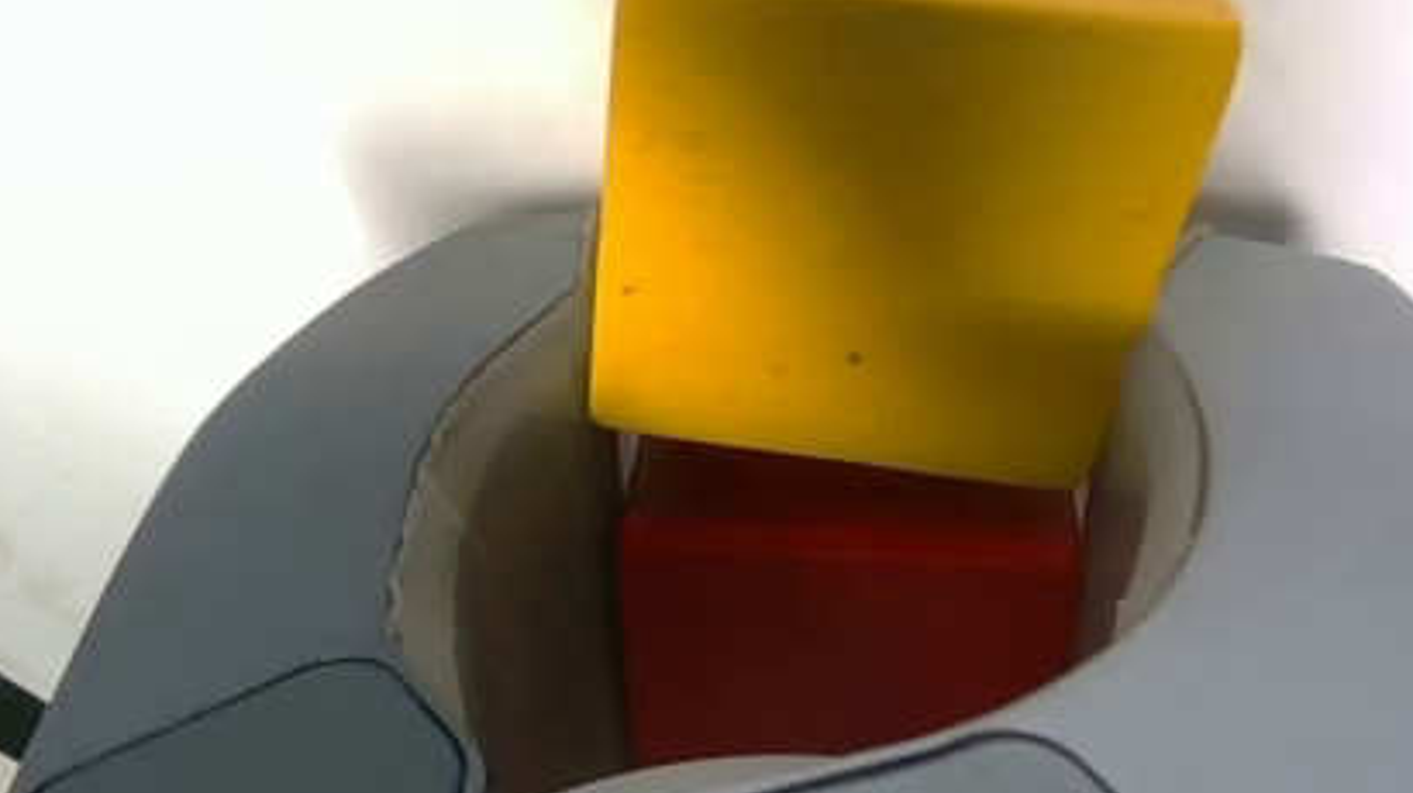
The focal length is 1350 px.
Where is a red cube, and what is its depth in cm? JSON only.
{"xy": [818, 608], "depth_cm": 11.2}
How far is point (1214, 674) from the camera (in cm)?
6.4
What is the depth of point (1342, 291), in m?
0.095
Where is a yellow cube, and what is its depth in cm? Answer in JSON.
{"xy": [925, 67], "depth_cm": 8.7}
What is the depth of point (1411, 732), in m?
0.061
